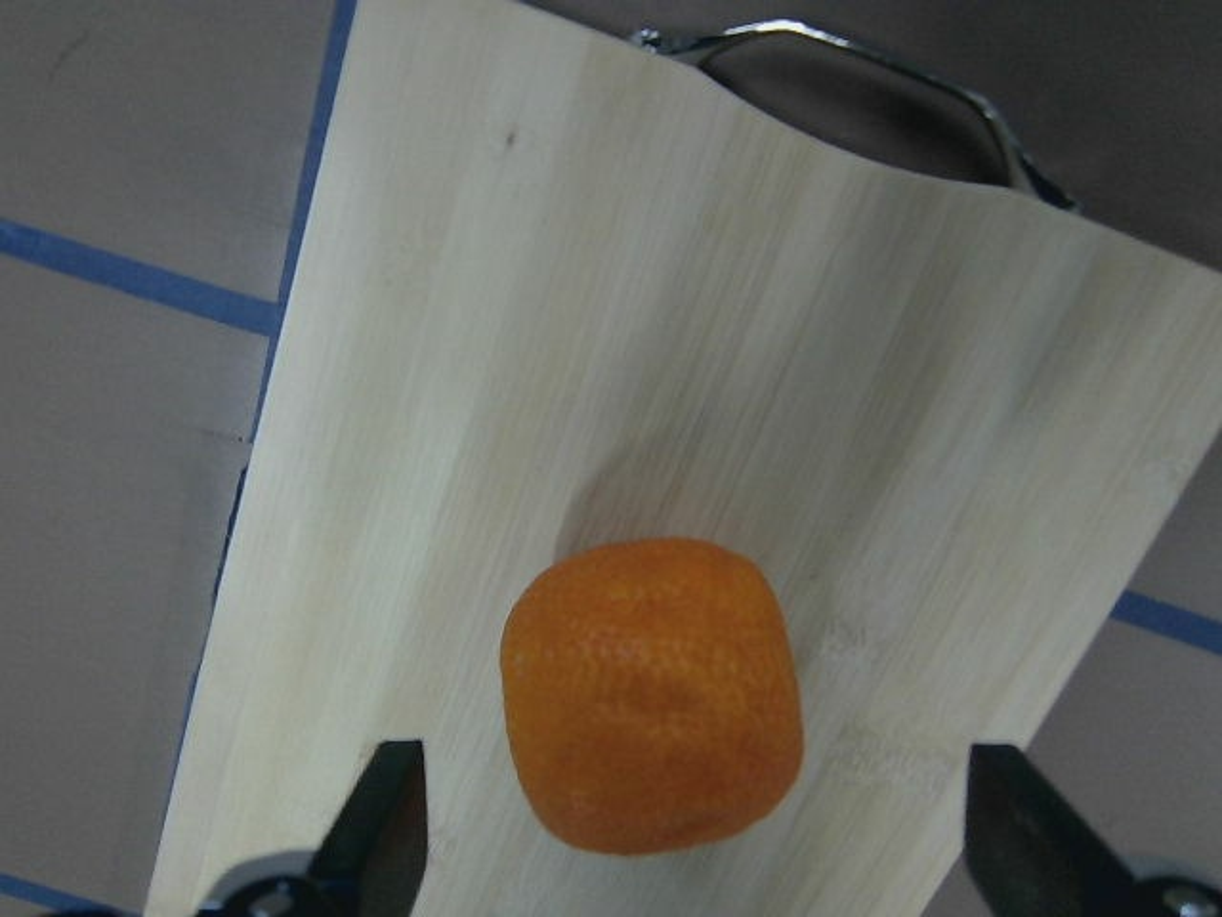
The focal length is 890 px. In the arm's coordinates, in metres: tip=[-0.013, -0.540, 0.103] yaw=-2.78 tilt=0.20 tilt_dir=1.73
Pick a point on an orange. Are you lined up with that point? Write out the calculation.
Orange: at (655, 715)
Going straight down, the gripper lands at: (680, 685)
Gap right in the picture ≈ -0.006 m
Gap up in the picture ≈ -0.006 m
Picture right, in the arm's axes = (cos(yaw), sin(yaw)) = (cos(-2.78), sin(-2.78)) = (-0.935, -0.354)
Picture up, in the arm's axes = (-sin(yaw), cos(yaw)) = (0.354, -0.935)
Move = gap right * picture right + gap up * picture up = -0.006 * (-0.935, -0.354) + (-0.006) * (0.354, -0.935) = (0.003, 0.008) m
Goal = tip + move = (-0.013, -0.540) + (0.003, 0.008) = (-0.010, -0.532) m
Length of the move = sqrt(0.003^2 + 0.008^2) = 0.009 m
Lined up (within 0.02 m)? 0.009 < 0.02, so yes
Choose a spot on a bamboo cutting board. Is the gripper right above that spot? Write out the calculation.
Bamboo cutting board: at (604, 306)
Going straight down, the gripper lands at: (680, 685)
Gap right in the picture ≈ -0.018 m
Gap up in the picture ≈ 0.072 m
Picture right, in the arm's axes = (cos(yaw), sin(yaw)) = (cos(-2.78), sin(-2.78)) = (-0.935, -0.354)
Picture up, in the arm's axes = (-sin(yaw), cos(yaw)) = (0.354, -0.935)
Move = gap right * picture right + gap up * picture up = -0.018 * (-0.935, -0.354) + 0.072 * (0.354, -0.935) = (0.042, -0.061) m
Goal = tip + move = (-0.013, -0.540) + (0.042, -0.061) = (0.029, -0.601) m
Length of the move = sqrt(0.042^2 + (-0.061)^2) = 0.074 m
Lined up (within 0.02 m)? 0.074 >= 0.02, so no
